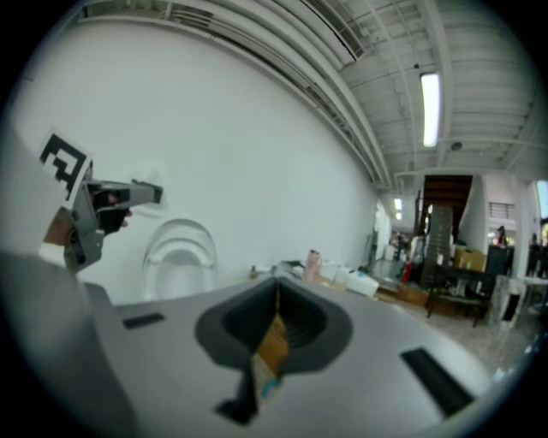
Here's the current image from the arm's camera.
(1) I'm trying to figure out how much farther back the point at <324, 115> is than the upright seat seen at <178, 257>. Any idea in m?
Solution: 0.82 meters.
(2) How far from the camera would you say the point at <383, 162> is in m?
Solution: 1.91 meters.
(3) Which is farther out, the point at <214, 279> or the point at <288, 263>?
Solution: The point at <288, 263>.
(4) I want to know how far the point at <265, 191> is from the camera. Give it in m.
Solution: 1.02 meters.
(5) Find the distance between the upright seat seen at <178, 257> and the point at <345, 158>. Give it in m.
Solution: 2.40 meters.
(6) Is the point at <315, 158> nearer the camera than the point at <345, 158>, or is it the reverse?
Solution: The point at <315, 158>.
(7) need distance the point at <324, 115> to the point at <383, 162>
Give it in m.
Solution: 1.53 meters.
